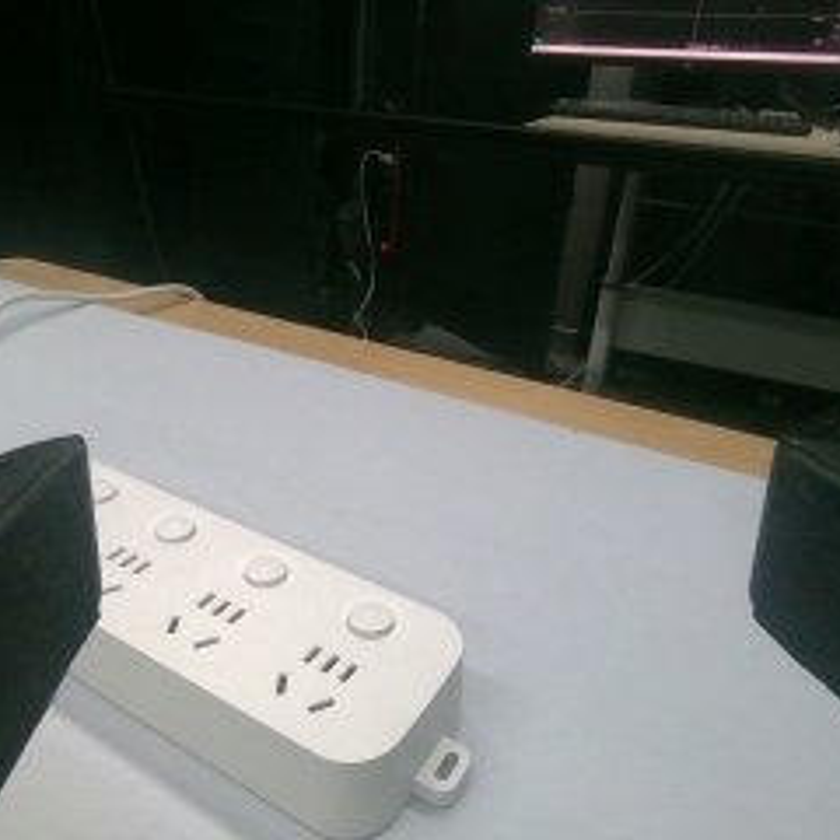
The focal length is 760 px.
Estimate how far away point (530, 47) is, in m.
1.601
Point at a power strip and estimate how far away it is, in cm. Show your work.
Pixel: (281, 663)
Opposite edges: (217, 764), (310, 556)
Size in the image = sqrt((310 - 217)^2 + (764 - 556)^2) = 228 px
True size: about 7.3 cm
Depth = focal length * true size / size in the image = 760 * 7.3 / 228 = 24.3 cm
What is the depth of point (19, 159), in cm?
122.2
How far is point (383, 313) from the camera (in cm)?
233.8
